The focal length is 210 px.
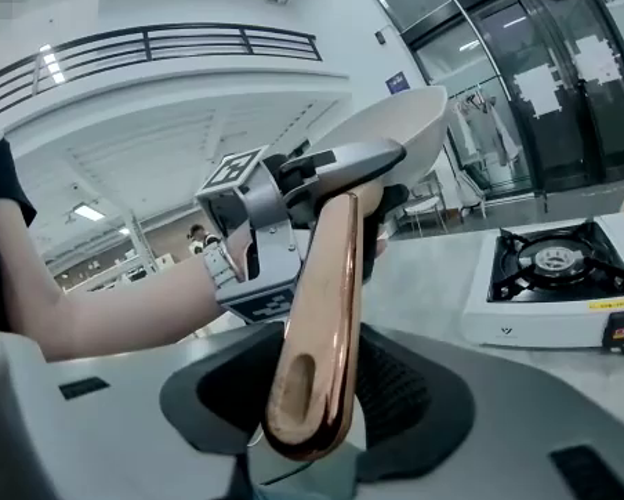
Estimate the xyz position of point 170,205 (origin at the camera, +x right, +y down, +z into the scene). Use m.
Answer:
(-3.621, -1.064, 4.721)

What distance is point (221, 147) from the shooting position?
133.57 inches

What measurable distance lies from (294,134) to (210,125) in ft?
6.48

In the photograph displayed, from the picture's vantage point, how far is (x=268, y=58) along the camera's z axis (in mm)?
1819

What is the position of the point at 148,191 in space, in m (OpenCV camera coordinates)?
(-3.271, -1.081, 3.485)

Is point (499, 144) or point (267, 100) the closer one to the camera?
point (499, 144)

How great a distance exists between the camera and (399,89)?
2.14m

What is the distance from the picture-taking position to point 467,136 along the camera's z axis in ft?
5.63

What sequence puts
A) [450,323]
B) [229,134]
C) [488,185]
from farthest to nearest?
[229,134] > [488,185] > [450,323]

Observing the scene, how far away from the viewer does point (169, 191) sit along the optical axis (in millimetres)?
3965

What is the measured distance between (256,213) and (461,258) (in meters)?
0.57

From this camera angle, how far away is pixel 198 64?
55.27 inches

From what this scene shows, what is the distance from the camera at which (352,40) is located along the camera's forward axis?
7.045 ft

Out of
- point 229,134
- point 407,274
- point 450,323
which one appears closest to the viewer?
point 450,323

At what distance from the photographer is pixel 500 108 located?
157.6cm

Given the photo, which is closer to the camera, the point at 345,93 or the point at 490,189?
the point at 490,189

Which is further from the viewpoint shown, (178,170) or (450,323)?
(178,170)

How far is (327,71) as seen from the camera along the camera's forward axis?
2324 mm

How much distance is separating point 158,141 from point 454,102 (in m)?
3.75

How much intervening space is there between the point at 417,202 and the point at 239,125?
292.5cm

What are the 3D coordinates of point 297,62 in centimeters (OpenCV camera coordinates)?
(-20.7, -233.9, 204.0)

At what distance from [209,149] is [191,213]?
286.7 cm

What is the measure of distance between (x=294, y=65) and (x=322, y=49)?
120.0 centimetres
